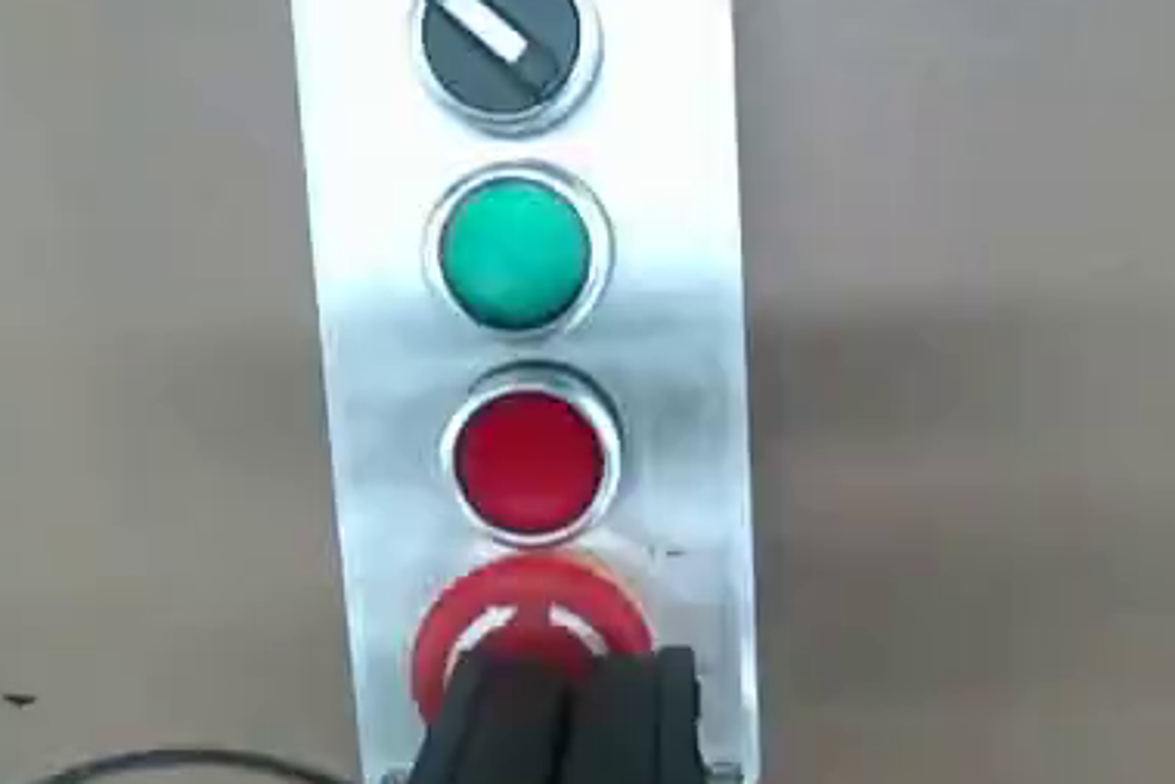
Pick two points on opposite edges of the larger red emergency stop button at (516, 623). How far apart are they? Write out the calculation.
Actual span ~ 3.4 cm
Endpoints: (414, 656), (621, 590)
Span in the image = sqrt((621 - 414)**2 + (656 - 590)**2) = 217 px
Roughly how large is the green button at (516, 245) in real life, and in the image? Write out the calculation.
Actual span ~ 2.4 cm
Endpoints: (516, 178), (516, 330)
Span in the image = 330 - 178 = 152 px
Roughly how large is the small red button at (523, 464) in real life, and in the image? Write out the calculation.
Actual span ~ 2.4 cm
Endpoints: (454, 464), (606, 464)
Span in the image = 606 - 454 = 152 px
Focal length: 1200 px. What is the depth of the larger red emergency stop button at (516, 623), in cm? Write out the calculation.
Depth = focal length * actual span / span in the image = 1200 * 3.4 / 217 = 18.8 cm
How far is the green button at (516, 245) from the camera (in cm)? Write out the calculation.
Depth = focal length * actual span / span in the image = 1200 * 2.4 / 152 = 18.9 cm
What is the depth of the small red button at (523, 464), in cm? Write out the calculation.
Depth = focal length * actual span / span in the image = 1200 * 2.4 / 152 = 18.9 cm
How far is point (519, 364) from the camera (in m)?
0.196
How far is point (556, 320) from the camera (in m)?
0.190
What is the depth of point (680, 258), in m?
0.197
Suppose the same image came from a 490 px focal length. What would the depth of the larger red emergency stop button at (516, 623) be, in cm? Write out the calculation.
Depth = focal length * actual span / span in the image = 490 * 3.4 / 217 = 7.7 cm
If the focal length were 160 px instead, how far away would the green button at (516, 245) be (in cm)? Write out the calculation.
Depth = focal length * actual span / span in the image = 160 * 2.4 / 152 = 2.5 cm
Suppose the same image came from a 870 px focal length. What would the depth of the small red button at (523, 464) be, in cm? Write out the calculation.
Depth = focal length * actual span / span in the image = 870 * 2.4 / 152 = 13.7 cm
